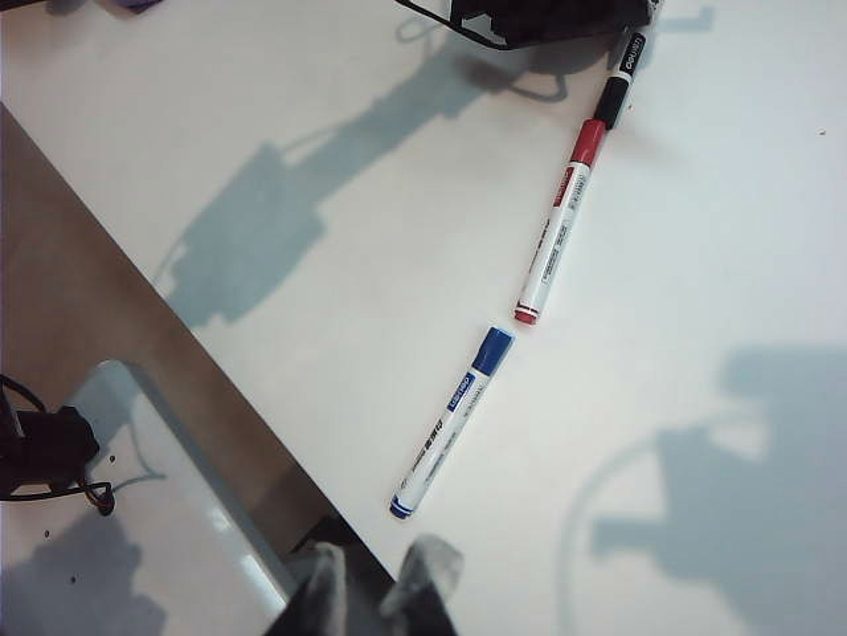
When adding a border on one side to centre the black-ended marker located at [616, 89], which side is left without a border, left or right?
left
Turn the image a quarter turn counterclockwise. Which of the blue marker located at [495, 345] or the black-ended marker located at [616, 89] would then be further left?
the black-ended marker
From the camera's view, is it false that the black-ended marker located at [616, 89] is to the left of the gripper?
yes
